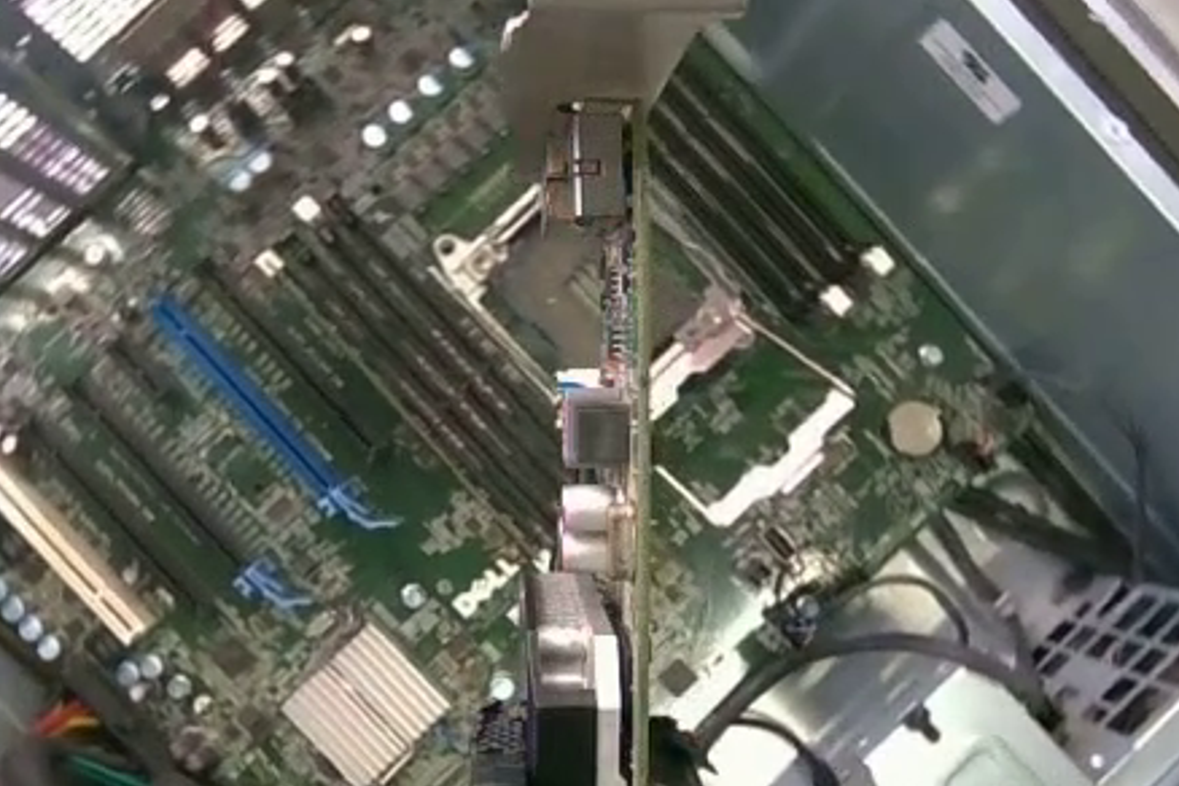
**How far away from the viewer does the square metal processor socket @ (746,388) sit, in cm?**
Depth: 38.1 centimeters.

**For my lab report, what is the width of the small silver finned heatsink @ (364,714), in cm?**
Somewhere near 4.3 centimeters.

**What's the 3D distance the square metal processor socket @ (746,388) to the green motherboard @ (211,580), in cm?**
I get 20.2 centimeters.

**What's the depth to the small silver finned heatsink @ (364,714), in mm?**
Its depth is about 368 millimeters.

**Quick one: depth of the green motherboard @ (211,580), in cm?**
Looks like 37.4 centimeters.

